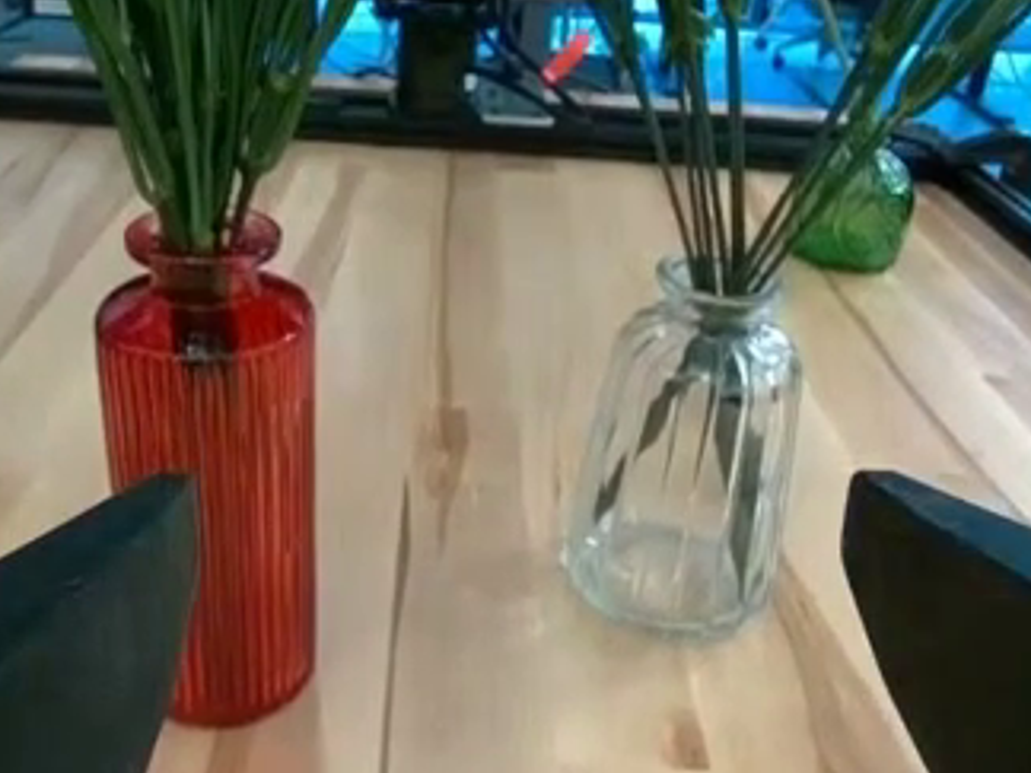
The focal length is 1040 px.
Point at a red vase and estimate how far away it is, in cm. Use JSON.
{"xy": [205, 329], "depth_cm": 23.0}
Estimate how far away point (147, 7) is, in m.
0.20
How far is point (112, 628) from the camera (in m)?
0.08
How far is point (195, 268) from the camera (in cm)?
22.2
